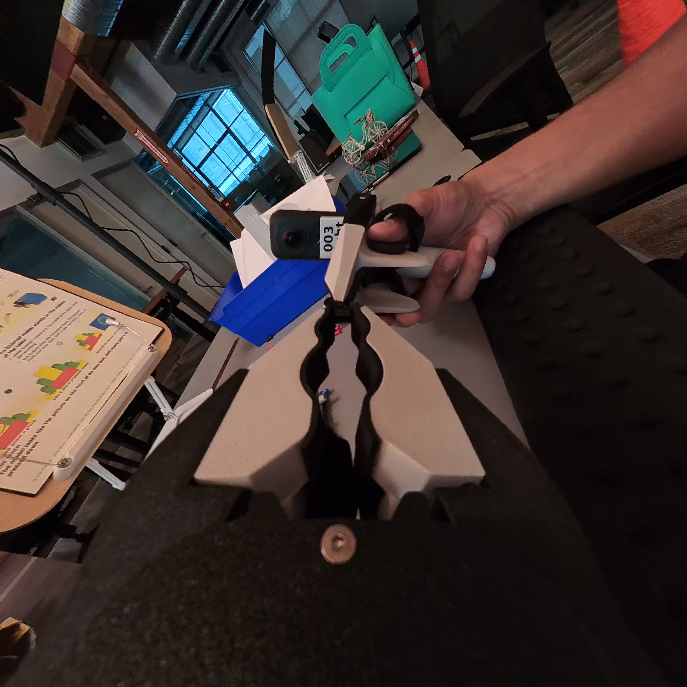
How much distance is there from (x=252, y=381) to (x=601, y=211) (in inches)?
13.98

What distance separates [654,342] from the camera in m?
0.148

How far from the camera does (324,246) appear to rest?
0.281 metres

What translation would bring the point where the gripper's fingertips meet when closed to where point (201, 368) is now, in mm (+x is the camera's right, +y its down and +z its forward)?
(-358, 77, 572)

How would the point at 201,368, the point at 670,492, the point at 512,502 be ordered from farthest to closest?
the point at 201,368, the point at 670,492, the point at 512,502

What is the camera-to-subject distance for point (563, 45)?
7.970 feet

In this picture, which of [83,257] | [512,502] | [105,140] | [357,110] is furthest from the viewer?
[105,140]

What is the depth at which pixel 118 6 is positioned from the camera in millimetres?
2591

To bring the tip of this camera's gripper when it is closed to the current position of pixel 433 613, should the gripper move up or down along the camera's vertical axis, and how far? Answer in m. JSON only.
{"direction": "down", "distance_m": 0.054}

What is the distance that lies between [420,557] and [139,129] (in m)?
5.086

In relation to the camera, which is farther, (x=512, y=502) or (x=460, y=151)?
(x=460, y=151)

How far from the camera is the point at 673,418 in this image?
0.417ft

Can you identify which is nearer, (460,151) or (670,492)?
(670,492)

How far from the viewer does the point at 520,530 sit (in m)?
0.055

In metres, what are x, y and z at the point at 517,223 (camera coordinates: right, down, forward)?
(0.159, -0.109, 0.263)

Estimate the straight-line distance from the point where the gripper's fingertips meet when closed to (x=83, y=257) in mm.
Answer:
4929

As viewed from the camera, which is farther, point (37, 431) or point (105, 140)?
point (105, 140)

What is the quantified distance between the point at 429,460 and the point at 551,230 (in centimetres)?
26.5

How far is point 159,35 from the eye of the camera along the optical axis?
13.402 ft

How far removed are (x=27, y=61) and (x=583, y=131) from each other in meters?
0.962

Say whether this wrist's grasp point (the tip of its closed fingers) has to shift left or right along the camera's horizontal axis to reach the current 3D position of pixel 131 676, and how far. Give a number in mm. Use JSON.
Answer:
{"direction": "left", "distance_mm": 27}

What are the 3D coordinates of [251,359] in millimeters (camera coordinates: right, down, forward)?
(-174, 31, 545)

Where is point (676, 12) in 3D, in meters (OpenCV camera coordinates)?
(1.419, -1.409, 1.228)

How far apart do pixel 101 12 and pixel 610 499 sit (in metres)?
4.382

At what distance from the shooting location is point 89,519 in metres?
2.382

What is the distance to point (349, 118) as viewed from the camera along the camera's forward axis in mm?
1083

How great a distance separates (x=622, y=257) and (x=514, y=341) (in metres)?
0.084
